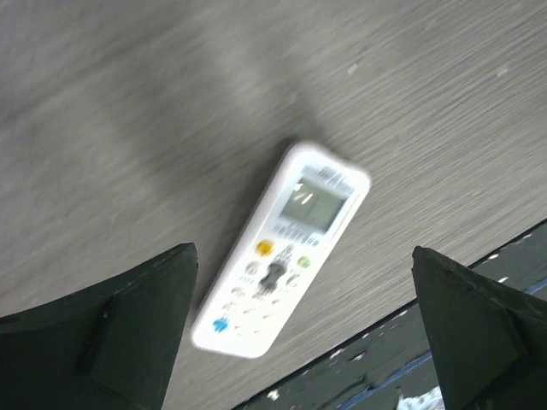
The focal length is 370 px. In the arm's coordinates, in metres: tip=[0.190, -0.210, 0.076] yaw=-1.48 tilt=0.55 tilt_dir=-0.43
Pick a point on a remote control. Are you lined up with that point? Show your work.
Remote control: at (316, 190)
Going straight down, the gripper lands at: (278, 209)
Gap right in the picture ≈ 0.020 m
Gap up in the picture ≈ 0.009 m
Picture right, in the arm's axes = (cos(yaw), sin(yaw)) = (cos(-1.48), sin(-1.48)) = (0.091, -0.996)
Picture up, in the arm's axes = (-sin(yaw), cos(yaw)) = (0.996, 0.091)
Move = gap right × picture right + gap up × picture up = 0.020 × (0.091, -0.996) + 0.009 × (0.996, 0.091) = (0.011, -0.019) m
New position = tip + move = (0.190, -0.210) + (0.011, -0.019) = (0.201, -0.229) m
Distance to move = √(0.011² + (-0.019)²) = 0.022 m
Lined up (within 0.02 m)? 0.022 ≥ 0.02, so no
